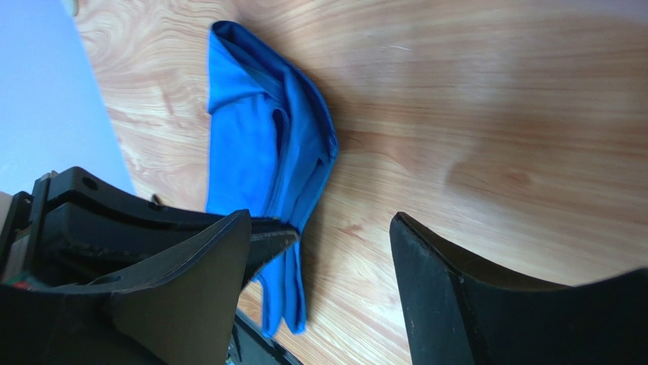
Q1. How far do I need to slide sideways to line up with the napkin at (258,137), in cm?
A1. About 4.5 centimetres to the left, I think.

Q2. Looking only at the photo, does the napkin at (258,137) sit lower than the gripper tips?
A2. No.

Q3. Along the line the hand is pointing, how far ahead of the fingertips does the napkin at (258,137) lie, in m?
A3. Close to 0.099 metres.

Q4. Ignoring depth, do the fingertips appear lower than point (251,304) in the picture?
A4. No.

